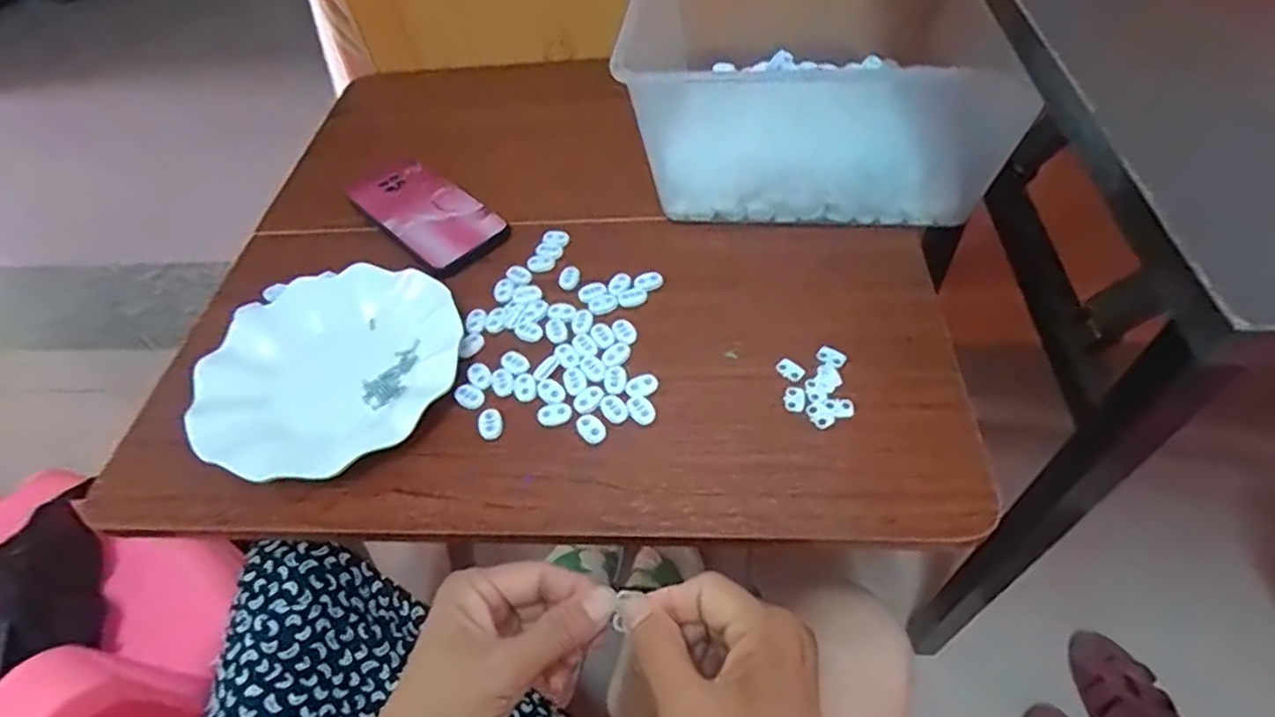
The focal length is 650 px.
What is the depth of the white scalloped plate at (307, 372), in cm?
46.4
